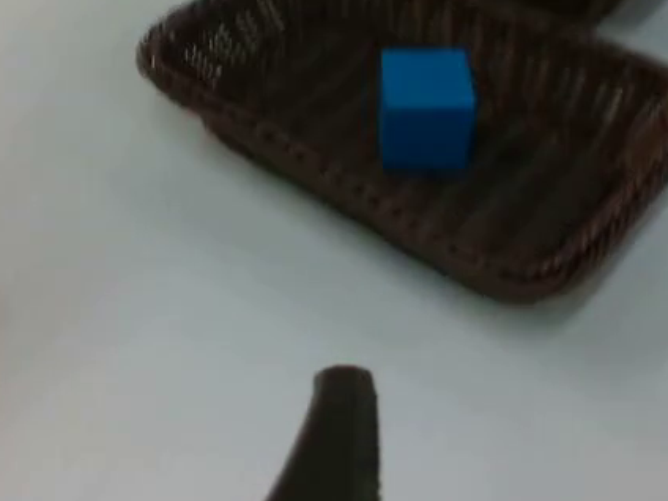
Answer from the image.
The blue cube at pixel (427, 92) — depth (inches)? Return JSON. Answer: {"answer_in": 21}
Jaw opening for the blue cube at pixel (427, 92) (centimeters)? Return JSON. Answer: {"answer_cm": 5}
